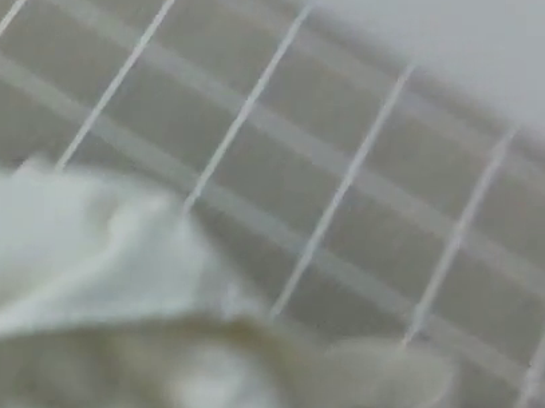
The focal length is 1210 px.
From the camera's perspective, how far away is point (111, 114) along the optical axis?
0.462m

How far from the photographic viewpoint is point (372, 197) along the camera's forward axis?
0.487 m

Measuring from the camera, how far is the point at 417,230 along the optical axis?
0.489m

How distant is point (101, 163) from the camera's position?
17.75 inches

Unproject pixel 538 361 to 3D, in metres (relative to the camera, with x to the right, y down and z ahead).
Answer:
(0.105, 0.063, 0.493)

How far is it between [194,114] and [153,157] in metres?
0.027

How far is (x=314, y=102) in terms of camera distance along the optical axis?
49.5cm

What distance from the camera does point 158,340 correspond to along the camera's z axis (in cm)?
28.4

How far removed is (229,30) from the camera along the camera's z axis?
496 mm

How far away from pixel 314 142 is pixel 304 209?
3.0cm

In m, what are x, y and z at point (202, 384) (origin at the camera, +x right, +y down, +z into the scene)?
(-0.016, 0.042, 0.281)

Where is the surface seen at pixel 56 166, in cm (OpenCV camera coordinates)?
(-7.9, -1.4, 44.4)

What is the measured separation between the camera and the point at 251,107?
48.4 centimetres

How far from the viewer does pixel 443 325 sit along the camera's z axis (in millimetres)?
482
